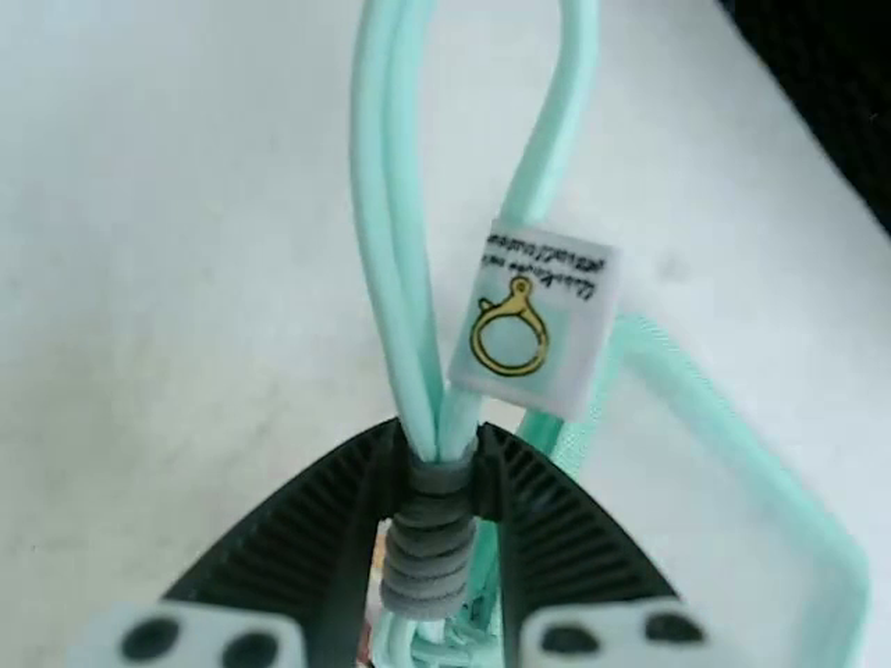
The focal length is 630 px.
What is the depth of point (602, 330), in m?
0.106
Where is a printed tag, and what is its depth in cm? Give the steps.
Pixel: (546, 288)
Endpoints: (514, 402), (562, 235)
Span in the image = √((562 - 514)² + (402 - 235)²) = 174 px
Real span ≈ 3.1 cm
Distance from the camera = focal length × real span / span in the image = 630 × 3.1 / 174 = 11.2 cm
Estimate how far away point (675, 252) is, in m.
0.312
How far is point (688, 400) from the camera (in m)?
0.307
